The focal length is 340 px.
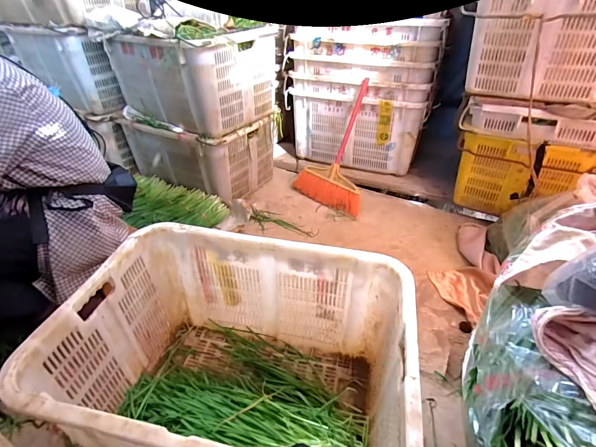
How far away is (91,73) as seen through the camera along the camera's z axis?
1.42 metres

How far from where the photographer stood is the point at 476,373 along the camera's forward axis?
53.4cm

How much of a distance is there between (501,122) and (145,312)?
1.28 meters

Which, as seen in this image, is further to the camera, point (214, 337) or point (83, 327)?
point (214, 337)

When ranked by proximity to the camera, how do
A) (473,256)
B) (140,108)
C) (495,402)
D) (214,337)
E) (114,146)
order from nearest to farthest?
(495,402)
(214,337)
(473,256)
(140,108)
(114,146)

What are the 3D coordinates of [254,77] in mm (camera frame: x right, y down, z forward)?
(-170, -566, 1323)

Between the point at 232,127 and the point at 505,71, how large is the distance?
3.132 ft

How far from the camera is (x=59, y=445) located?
77.6 cm

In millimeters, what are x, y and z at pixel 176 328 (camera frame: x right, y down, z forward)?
(-358, 310, 1007)

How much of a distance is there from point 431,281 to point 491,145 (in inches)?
21.29

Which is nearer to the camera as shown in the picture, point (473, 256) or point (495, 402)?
point (495, 402)

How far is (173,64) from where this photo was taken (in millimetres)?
1164

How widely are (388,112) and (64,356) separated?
138.0 centimetres

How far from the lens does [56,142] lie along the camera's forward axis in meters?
0.79

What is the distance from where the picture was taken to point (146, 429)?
1.557 feet

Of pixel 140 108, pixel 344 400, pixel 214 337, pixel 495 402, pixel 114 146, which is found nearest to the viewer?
pixel 495 402

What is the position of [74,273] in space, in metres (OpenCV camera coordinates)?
(-0.543, 0.123, 0.832)

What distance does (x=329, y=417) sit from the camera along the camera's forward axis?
0.75 meters

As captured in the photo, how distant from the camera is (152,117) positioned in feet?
4.62

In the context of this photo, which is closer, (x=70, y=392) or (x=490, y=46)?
(x=70, y=392)

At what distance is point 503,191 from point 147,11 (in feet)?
5.37

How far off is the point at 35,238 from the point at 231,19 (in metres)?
0.95

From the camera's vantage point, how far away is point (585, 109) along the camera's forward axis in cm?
101.6
